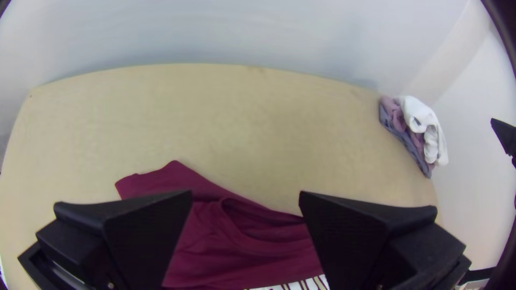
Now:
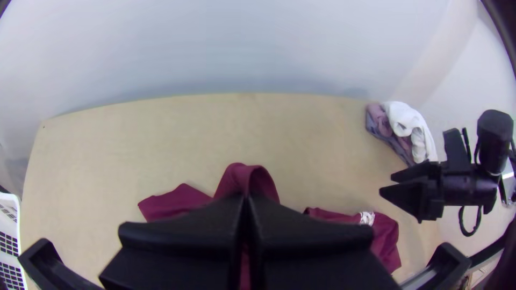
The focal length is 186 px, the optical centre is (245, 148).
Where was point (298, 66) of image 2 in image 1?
[313, 46]
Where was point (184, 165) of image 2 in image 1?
[178, 139]
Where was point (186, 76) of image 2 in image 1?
[190, 43]
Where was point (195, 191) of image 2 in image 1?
[186, 170]
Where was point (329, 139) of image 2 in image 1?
[344, 126]
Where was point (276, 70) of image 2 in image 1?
[289, 47]
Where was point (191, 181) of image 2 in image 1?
[184, 158]
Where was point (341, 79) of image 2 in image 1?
[355, 67]
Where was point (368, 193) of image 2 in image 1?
[382, 189]
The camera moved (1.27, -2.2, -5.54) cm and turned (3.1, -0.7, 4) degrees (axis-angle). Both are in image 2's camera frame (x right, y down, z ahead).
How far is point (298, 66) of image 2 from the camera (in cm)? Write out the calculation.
Match in image 1: (313, 46)
Lens distortion: too large to triangulate
Depth by eye ≈ 47.1 cm
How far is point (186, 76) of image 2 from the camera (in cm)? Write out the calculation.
Match in image 1: (190, 43)
Lens distortion: too large to triangulate
Depth by eye ≈ 39.5 cm
